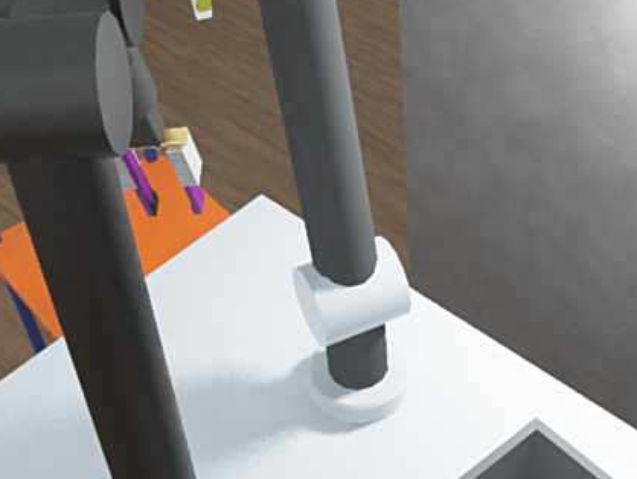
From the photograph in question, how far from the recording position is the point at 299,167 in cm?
118.5

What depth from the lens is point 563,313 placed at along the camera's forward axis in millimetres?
1883

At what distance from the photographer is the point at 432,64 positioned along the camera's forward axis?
177.7cm

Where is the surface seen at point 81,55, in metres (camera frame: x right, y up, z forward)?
(-0.143, 0.110, 0.681)

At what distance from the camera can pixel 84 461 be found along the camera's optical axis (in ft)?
4.52

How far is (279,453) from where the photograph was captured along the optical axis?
1359mm

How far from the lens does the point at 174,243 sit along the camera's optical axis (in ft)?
7.42

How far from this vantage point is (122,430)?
888 millimetres

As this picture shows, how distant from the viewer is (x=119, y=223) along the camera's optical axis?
0.78 meters

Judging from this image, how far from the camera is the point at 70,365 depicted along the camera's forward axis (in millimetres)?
1492
